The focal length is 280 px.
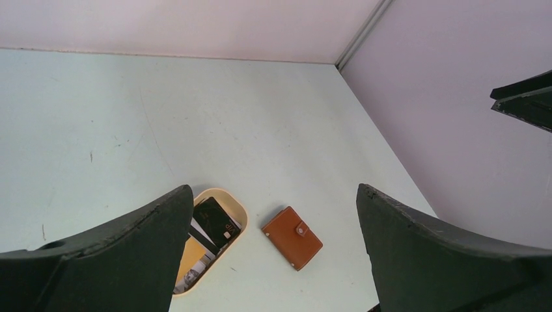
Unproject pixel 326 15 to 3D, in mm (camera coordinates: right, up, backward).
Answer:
(145, 419, -821)

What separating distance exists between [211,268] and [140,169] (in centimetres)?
22.4

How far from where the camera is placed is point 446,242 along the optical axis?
7.3 centimetres

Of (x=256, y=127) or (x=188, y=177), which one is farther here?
(x=256, y=127)

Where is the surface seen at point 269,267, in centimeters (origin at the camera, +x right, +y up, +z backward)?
(-1.5, -20.2, -51.1)

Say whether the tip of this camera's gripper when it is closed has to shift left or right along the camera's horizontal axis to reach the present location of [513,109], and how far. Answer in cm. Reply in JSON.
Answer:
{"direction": "right", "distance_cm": 30.9}

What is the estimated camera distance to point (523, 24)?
2.069ft

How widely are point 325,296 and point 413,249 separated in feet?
1.634

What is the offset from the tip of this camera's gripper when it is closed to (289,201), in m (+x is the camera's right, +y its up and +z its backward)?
(0.029, -0.080, -0.460)

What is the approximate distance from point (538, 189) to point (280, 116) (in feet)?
2.106

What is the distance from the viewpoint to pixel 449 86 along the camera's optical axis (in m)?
0.772

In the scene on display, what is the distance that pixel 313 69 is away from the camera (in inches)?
37.02

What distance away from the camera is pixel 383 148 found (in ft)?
2.817

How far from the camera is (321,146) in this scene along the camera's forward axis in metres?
0.746

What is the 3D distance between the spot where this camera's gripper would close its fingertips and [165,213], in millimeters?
58

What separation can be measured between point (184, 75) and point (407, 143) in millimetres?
701

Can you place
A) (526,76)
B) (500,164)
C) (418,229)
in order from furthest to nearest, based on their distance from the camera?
(500,164)
(526,76)
(418,229)

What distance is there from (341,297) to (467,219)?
19.58 inches

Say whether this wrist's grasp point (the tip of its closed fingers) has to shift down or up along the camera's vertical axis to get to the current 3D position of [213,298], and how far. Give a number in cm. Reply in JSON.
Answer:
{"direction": "down", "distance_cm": 20.9}

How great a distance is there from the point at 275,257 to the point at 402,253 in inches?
18.16

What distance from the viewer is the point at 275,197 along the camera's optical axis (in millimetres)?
599

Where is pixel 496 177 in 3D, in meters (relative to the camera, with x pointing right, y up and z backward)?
(0.568, -0.052, -0.718)

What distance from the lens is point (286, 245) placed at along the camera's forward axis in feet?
1.717

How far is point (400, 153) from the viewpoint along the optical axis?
3.038 ft

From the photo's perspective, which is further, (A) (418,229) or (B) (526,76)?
(B) (526,76)

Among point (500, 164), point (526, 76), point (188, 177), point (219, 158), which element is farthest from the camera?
point (500, 164)

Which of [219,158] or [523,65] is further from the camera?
[523,65]
